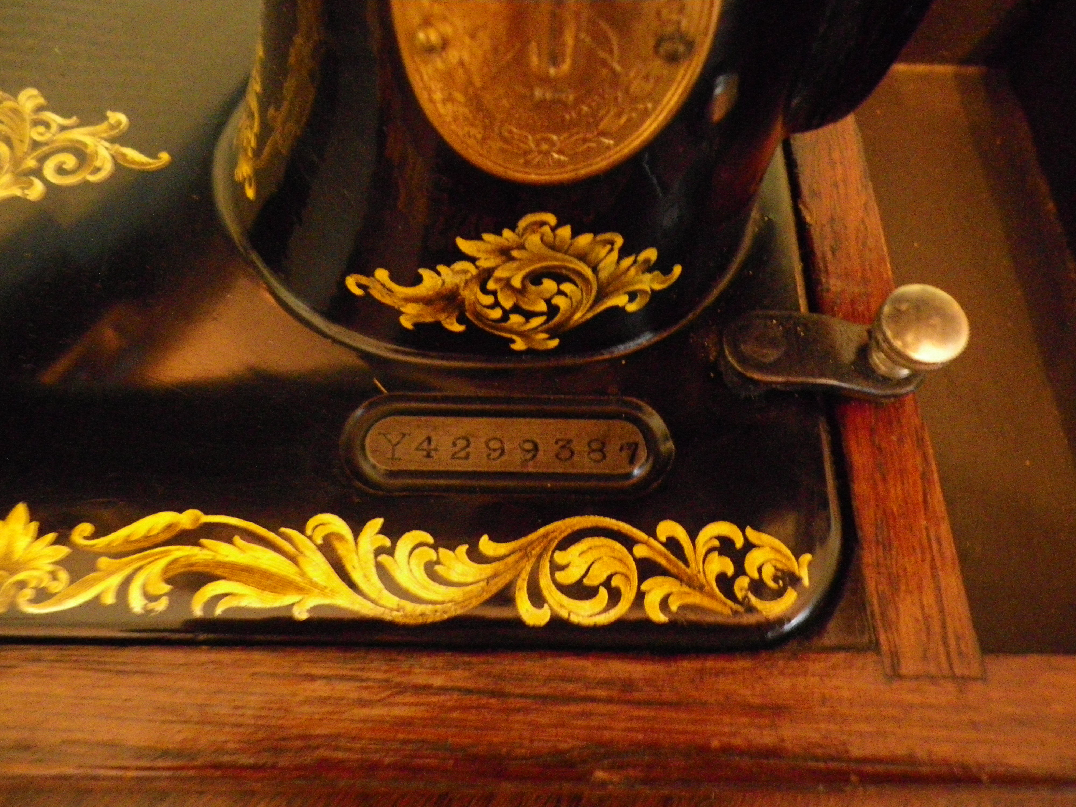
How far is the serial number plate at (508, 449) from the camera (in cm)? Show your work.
Edge pixels: (341, 443), (674, 445)
Physical size ≈ 5.0 cm
Size in pixels = √((674 − 341)² + (445 − 443)²) = 333 px
Focal length ≈ 870 px
Depth = focal length × physical size / size in pixels = 870 × 5.0 / 333 = 13.1 cm
